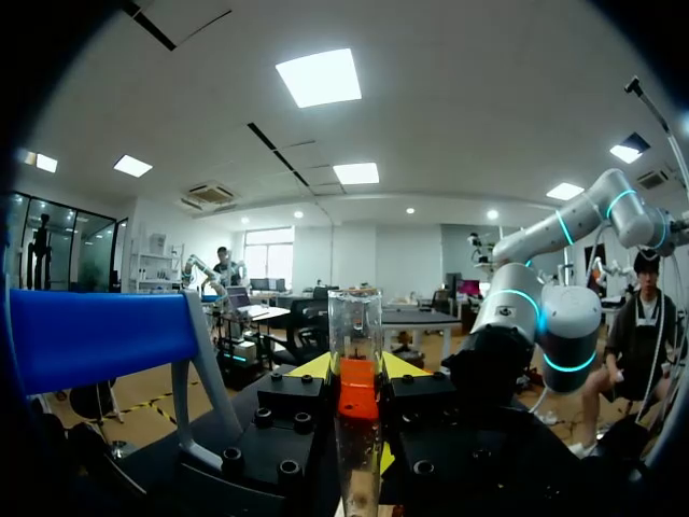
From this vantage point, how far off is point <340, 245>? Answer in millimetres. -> Somewhere near 5339 millimetres.
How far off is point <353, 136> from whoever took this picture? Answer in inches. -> That's 88.4 inches.
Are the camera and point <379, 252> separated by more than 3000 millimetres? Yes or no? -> Yes.
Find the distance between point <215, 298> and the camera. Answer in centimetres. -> 269.4 centimetres, roughly.
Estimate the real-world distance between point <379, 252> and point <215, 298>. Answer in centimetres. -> Looks like 362.9 centimetres.
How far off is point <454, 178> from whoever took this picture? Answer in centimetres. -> Roughly 308.4 centimetres.
